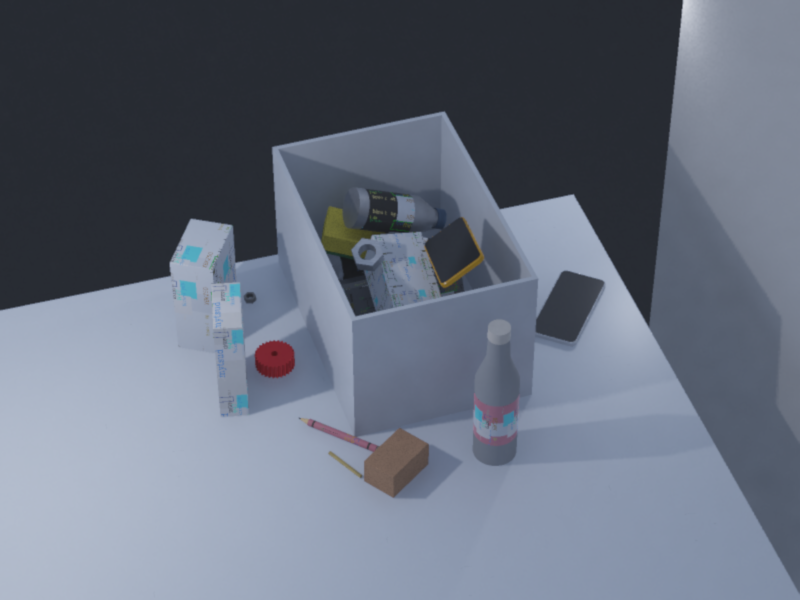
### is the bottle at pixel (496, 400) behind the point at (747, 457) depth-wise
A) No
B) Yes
A) No

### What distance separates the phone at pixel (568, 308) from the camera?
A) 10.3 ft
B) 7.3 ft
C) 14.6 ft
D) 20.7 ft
A) 10.3 ft

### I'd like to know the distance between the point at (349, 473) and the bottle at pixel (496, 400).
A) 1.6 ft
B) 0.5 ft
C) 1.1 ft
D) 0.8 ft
D) 0.8 ft

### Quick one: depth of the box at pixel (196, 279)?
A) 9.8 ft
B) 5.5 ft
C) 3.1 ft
A) 9.8 ft

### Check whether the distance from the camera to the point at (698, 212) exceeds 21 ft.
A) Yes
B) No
B) No

